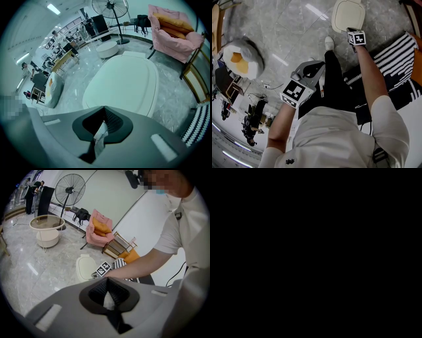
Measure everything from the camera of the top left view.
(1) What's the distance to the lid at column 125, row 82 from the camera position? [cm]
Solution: 14.5 cm
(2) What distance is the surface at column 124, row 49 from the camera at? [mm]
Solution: 932 mm
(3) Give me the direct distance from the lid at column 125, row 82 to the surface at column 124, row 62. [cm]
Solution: 7.8 cm
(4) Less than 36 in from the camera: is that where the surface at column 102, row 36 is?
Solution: yes
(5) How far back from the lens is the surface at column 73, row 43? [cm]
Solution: 267.5 cm
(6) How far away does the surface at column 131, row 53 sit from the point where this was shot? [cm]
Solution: 19.3 cm
